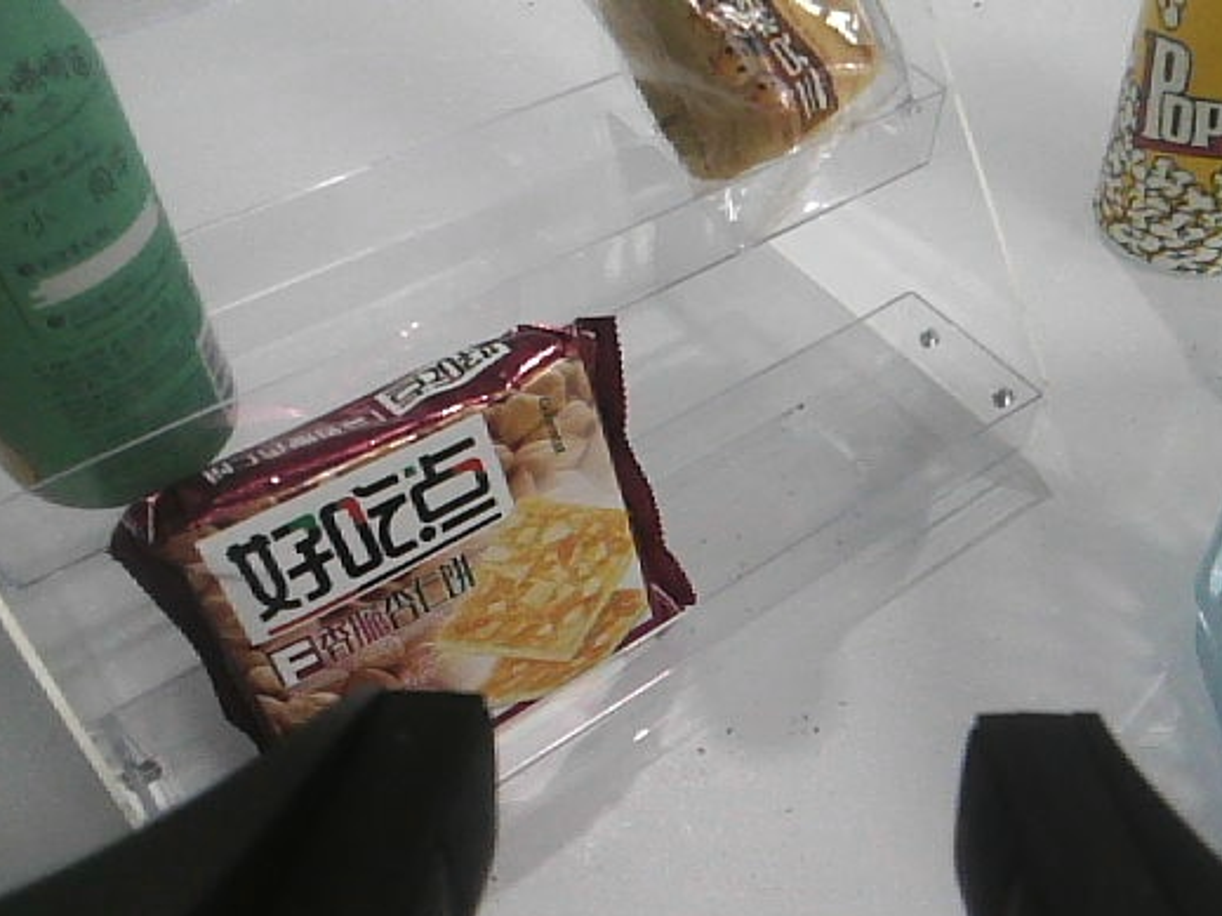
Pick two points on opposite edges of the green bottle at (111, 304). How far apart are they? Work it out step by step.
Physical size ≈ 10.5 cm
Opposite edges: (111, 88), (111, 505)
Size in pixels = 505 - 88 = 417 px
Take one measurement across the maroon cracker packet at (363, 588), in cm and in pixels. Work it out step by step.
Physical size ≈ 13.4 cm
Opposite edges: (206, 661), (636, 464)
Size in pixels = sqrt((636 - 206)^2 + (661 - 464)^2) = 473 px
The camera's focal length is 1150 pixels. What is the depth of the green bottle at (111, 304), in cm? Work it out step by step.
Depth = focal length * physical size / size in pixels = 1150 * 10.5 / 417 = 29.0 cm
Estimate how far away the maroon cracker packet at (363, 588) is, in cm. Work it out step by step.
Depth = focal length * physical size / size in pixels = 1150 * 13.4 / 473 = 32.6 cm
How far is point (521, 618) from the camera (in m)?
0.360
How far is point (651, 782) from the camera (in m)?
0.389
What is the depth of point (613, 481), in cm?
35.9
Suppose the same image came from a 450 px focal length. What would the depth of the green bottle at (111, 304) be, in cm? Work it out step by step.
Depth = focal length * physical size / size in pixels = 450 * 10.5 / 417 = 11.3 cm
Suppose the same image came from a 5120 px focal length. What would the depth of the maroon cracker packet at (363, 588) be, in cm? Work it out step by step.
Depth = focal length * physical size / size in pixels = 5120 * 13.4 / 473 = 145.0 cm
